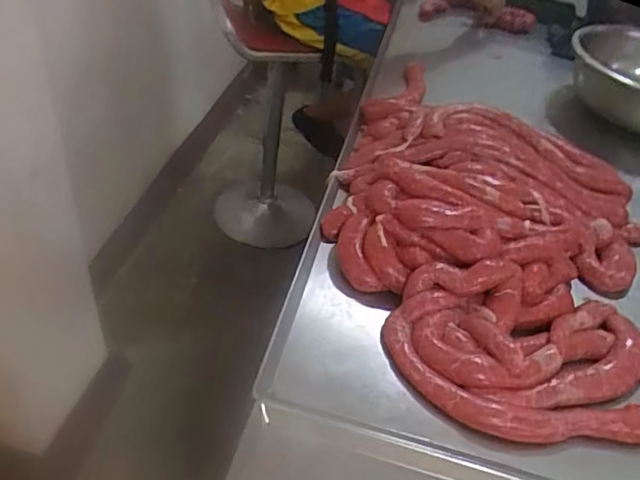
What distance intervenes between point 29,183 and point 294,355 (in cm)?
58.1

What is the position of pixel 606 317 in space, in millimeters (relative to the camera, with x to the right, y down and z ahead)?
(356, 96, 695)

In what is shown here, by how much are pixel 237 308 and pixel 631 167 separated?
107.6cm

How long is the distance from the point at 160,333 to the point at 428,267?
3.716ft

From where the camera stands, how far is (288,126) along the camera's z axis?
2.274 metres

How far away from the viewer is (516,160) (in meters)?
0.830

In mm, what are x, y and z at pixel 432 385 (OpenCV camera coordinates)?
(118, 153, 583)

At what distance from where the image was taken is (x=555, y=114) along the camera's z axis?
1192 mm

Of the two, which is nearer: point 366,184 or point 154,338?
point 366,184

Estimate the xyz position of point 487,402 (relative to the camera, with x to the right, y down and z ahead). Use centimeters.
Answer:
(17.5, 17.0, 58.2)

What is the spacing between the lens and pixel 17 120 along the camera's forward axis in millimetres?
872

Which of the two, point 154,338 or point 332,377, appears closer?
point 332,377

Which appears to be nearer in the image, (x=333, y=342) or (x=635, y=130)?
(x=333, y=342)

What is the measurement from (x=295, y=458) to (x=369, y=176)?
433 millimetres

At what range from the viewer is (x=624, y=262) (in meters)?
0.765

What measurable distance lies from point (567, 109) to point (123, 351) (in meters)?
1.277

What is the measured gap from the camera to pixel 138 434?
4.615 ft

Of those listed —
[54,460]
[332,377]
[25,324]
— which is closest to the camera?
[332,377]

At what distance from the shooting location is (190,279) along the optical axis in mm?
1725

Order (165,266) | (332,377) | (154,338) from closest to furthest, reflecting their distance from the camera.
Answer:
(332,377) → (154,338) → (165,266)

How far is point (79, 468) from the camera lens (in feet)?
4.281

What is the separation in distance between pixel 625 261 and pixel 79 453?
1260 mm

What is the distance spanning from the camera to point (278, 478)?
1.665ft
